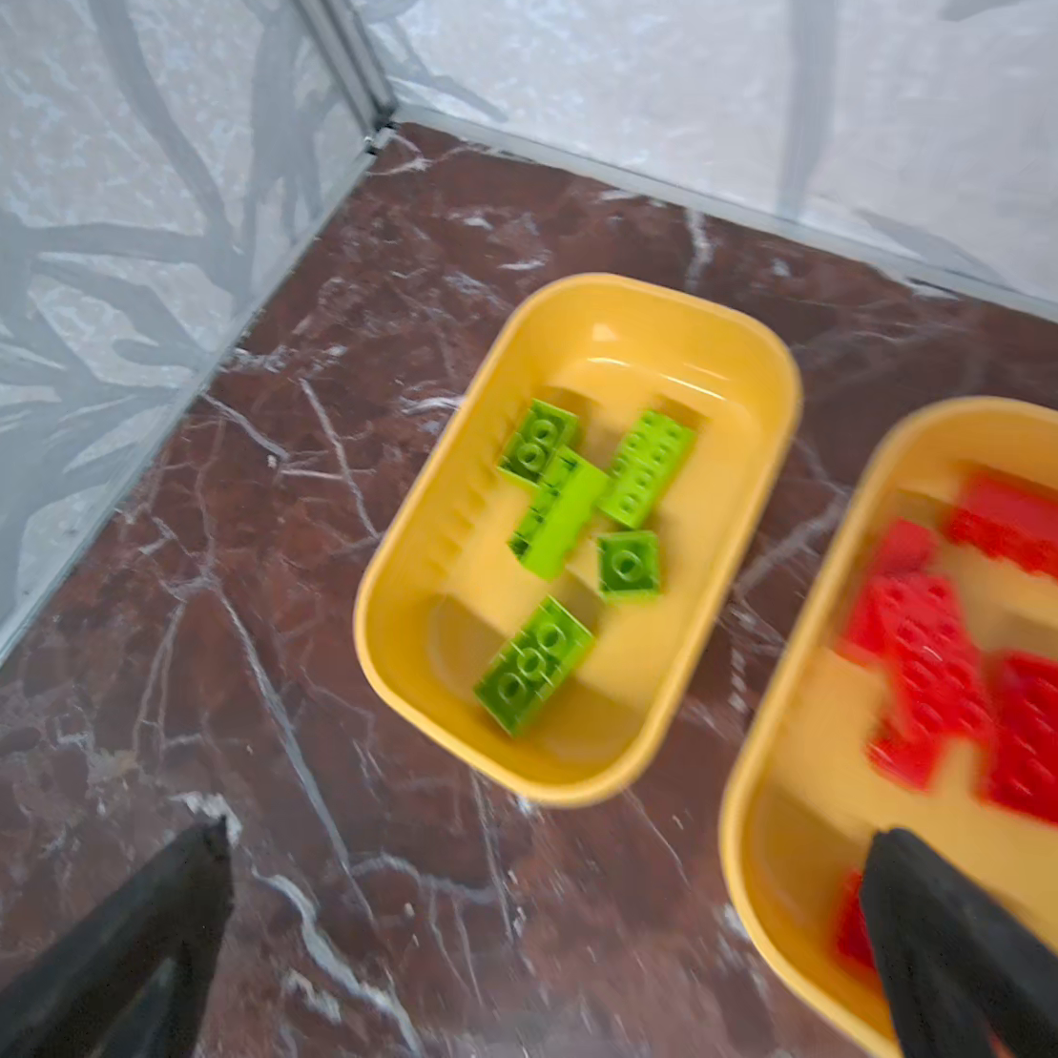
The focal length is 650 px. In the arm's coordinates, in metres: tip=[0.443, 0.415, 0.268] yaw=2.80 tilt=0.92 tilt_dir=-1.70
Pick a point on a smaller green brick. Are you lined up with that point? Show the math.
Smaller green brick: pixel (551, 427)
Spot straight below the gripper: (667, 820)
Gap right in the image ≈ -0.048 m
Gap up in the image ≈ 0.198 m
Image right, in the arm's axes = (cos(yaw), sin(yaw)) = (cos(2.80), sin(2.80)) = (-0.942, 0.335)
Image up, in the arm's axes = (-sin(yaw), cos(yaw)) = (-0.335, -0.942)
Move = gap right · image right + gap up · image up = -0.048 · (-0.942, 0.335) + 0.198 · (-0.335, -0.942) = (-0.021, -0.203) m
Target = tip + move = (0.443, 0.415) + (-0.021, -0.203) = (0.422, 0.212) m
Distance to move = √((-0.021)² + (-0.203)²) = 0.204 m
Lined up (within 0.02 m)? 0.204 ≥ 0.02, so no
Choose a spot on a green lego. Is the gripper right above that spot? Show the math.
Green lego: pixel (545, 650)
Spot straight below the gripper: (667, 820)
Gap right in the image ≈ -0.056 m
Gap up in the image ≈ 0.078 m
Image right, in the arm's axes = (cos(yaw), sin(yaw)) = (cos(2.80), sin(2.80)) = (-0.942, 0.335)
Image up, in the arm's axes = (-sin(yaw), cos(yaw)) = (-0.335, -0.942)
Move = gap right · image right + gap up · image up = -0.056 · (-0.942, 0.335) + 0.078 · (-0.335, -0.942) = (0.027, -0.092) m
Target = tip + move = (0.443, 0.415) + (0.027, -0.092) = (0.470, 0.323) m
Distance to move = √(0.027² + (-0.092)²) = 0.096 m
Lined up (within 0.02 m)? 0.096 ≥ 0.02, so no
